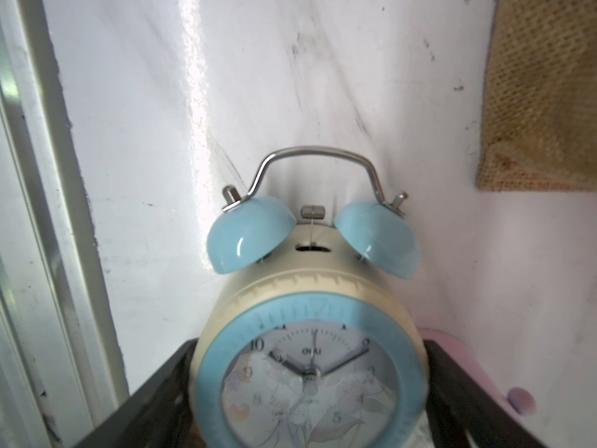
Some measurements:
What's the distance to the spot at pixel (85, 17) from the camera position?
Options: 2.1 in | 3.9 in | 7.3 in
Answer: 3.9 in
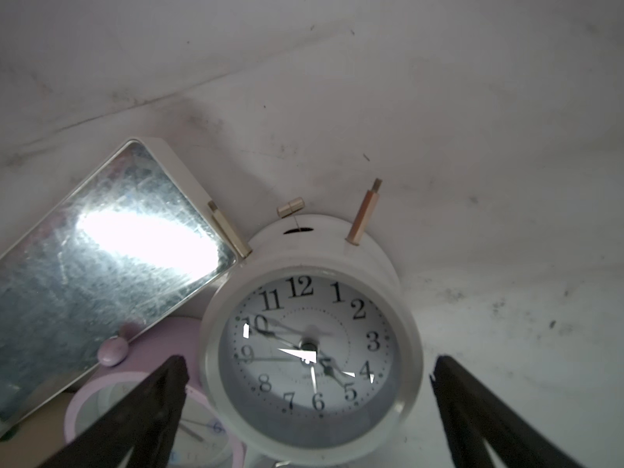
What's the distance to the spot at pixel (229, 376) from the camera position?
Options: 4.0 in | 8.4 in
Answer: 4.0 in
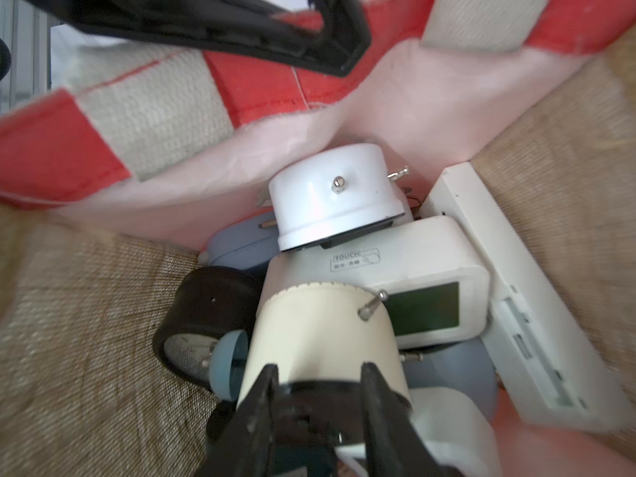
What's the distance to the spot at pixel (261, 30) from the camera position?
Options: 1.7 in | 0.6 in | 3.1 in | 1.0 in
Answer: 3.1 in
